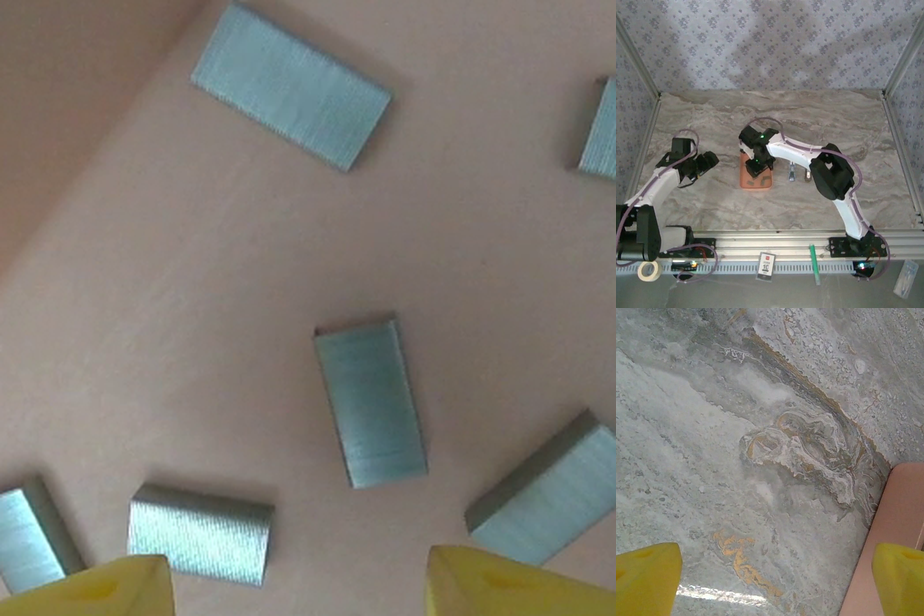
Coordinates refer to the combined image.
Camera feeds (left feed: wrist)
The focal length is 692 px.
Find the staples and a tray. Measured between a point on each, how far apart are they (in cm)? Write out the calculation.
Staples: at (373, 401), depth ~ 10.7 cm
Tray: at (45, 216), depth ~ 10.9 cm
Gap in the image plane ~ 5.9 cm
Depth gap = 10.9 - 10.7 = 0.2 cm
Distance = sqrt(gap in the image plane**2 + depth gap**2) = sqrt(5.9**2 + 0.2**2) = 5.9 cm
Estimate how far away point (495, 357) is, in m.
0.107
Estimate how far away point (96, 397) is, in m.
0.117
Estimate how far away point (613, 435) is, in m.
0.104
